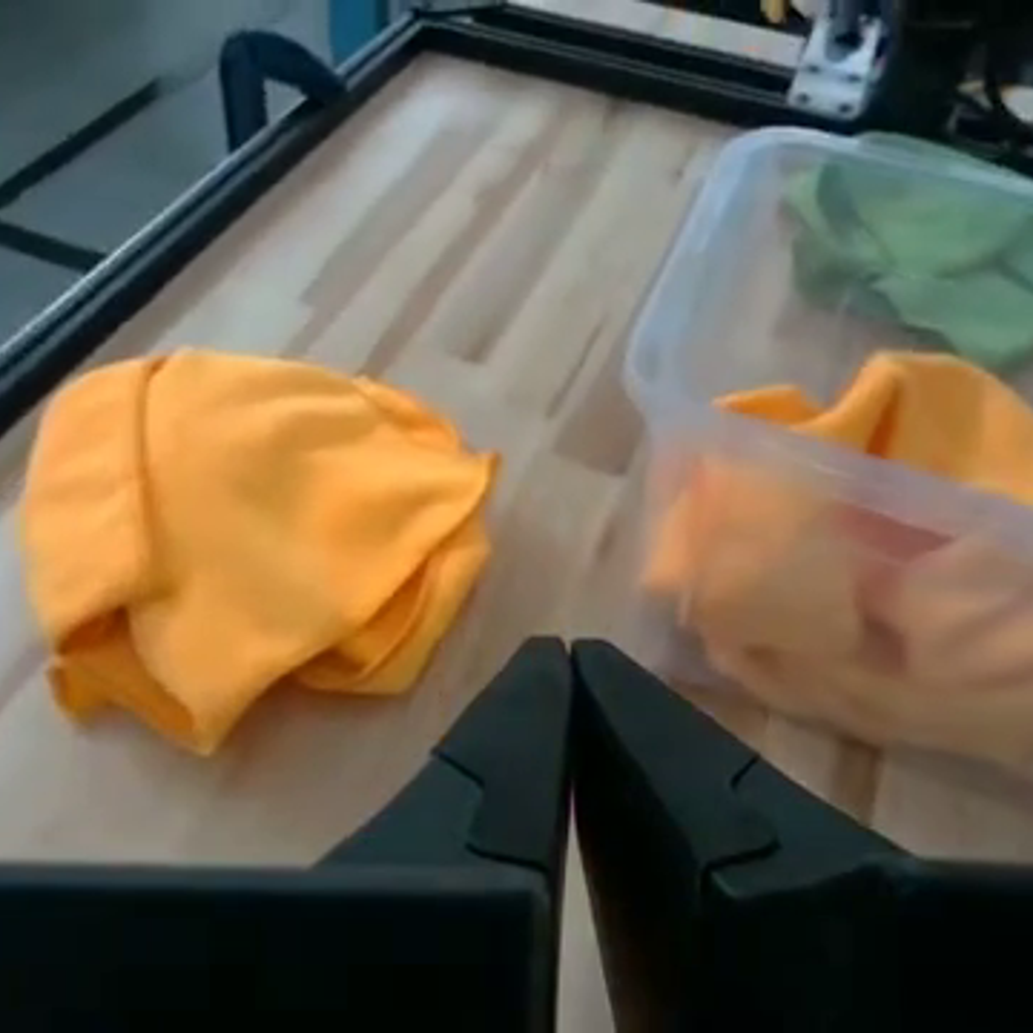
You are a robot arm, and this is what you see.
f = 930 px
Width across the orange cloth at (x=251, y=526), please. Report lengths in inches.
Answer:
about 6.8 inches
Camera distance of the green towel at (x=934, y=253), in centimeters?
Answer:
about 36.7 centimeters
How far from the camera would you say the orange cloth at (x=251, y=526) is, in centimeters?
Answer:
about 35.6 centimeters
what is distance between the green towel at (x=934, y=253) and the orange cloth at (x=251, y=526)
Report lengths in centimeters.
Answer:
about 28.9 centimeters
